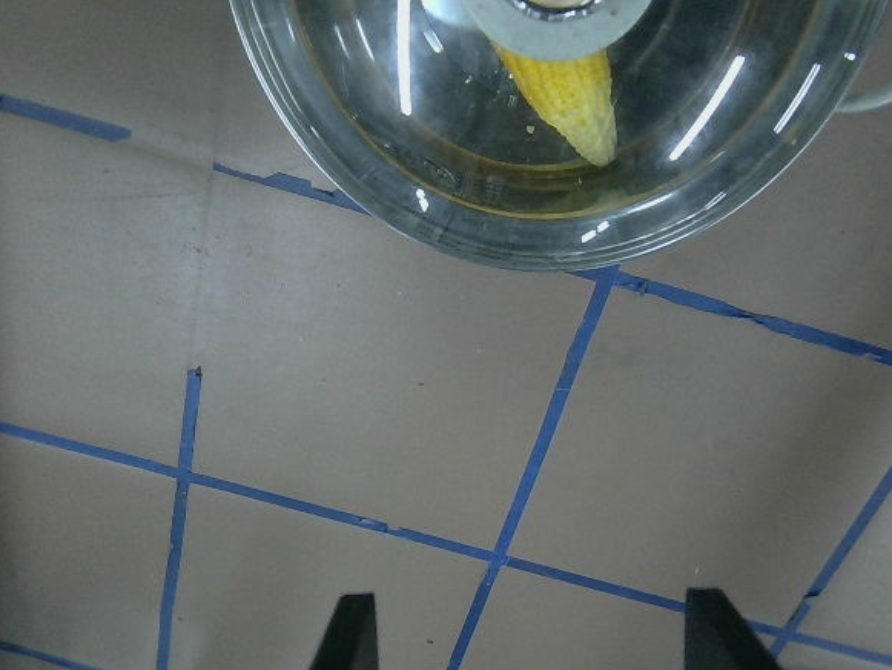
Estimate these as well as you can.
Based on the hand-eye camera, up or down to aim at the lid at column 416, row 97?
Up.

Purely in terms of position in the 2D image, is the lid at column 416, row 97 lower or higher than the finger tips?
Higher.

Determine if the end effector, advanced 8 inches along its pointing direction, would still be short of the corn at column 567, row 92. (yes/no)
No.

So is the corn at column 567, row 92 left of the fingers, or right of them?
Right.

